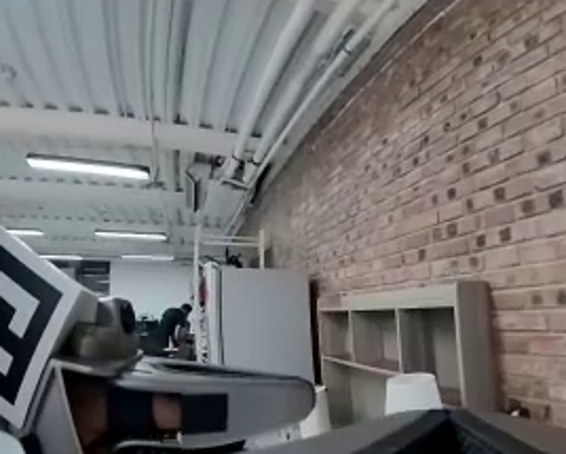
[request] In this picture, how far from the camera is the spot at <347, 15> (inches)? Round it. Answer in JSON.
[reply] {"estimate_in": 51}
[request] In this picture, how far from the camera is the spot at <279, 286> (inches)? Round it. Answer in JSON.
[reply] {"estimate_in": 71}
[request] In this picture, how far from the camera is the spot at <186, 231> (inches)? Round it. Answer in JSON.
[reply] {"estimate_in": 222}
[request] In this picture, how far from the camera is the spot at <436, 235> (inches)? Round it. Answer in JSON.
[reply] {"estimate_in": 37}
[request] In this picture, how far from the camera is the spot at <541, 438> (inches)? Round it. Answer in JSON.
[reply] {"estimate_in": 2}
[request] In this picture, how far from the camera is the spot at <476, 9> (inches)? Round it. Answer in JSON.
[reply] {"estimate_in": 34}
